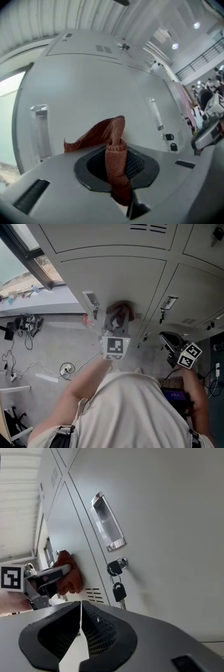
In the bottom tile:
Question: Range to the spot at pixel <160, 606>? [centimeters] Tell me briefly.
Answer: The camera is separated from the spot at pixel <160, 606> by 13.5 cm.

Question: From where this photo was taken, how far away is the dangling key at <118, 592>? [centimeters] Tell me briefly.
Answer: The distance between the lens and the dangling key at <118, 592> is 13.7 cm.

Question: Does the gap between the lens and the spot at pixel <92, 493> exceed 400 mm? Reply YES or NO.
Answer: NO

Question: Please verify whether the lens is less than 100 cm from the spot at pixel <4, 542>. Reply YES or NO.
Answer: NO

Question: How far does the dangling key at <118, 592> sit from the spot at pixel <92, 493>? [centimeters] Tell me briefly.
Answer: The distance from the spot at pixel <92, 493> to the dangling key at <118, 592> is 18.4 cm.

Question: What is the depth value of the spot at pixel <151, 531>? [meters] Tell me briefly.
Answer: In this image, the depth of the spot at pixel <151, 531> is roughly 0.123 m.

